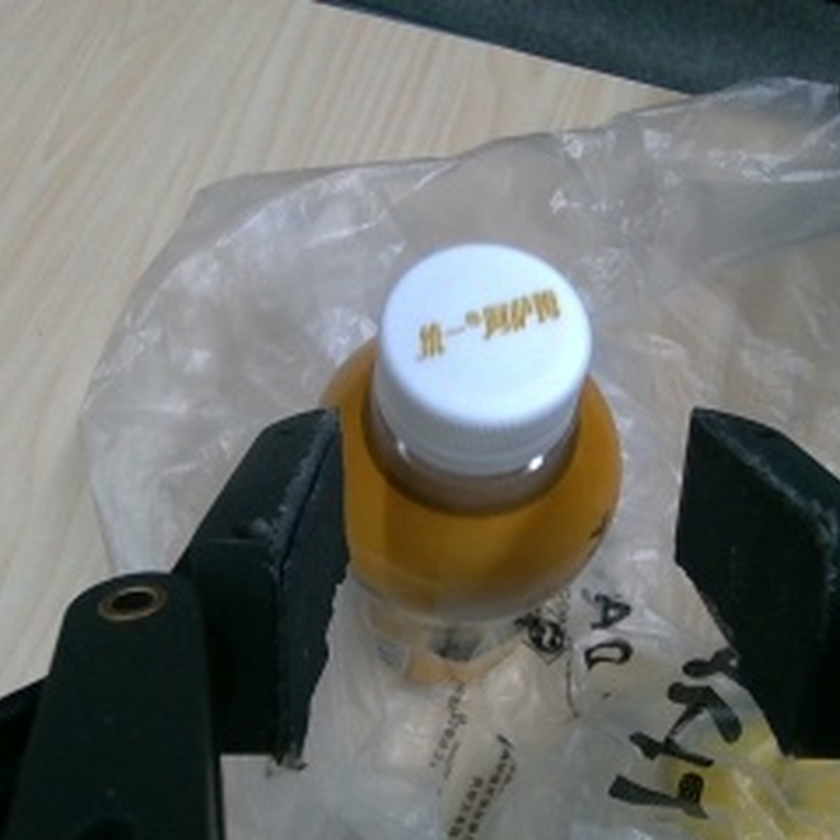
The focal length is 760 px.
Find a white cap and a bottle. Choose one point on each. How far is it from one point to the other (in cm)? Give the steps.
White cap: at (488, 330), depth ≈ 10.4 cm
Bottle: at (477, 418), depth ≈ 9.9 cm
Gap in the image plane ≈ 1.2 cm
Depth gap = 10.4 − 9.9 = 0.5 cm
Distance = √(gap in the image plane² + depth gap²) = √(1.2² + 0.5²) = 1.3 cm
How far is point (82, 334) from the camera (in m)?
0.29
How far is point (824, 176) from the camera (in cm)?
29.0
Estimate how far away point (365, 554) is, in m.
0.13
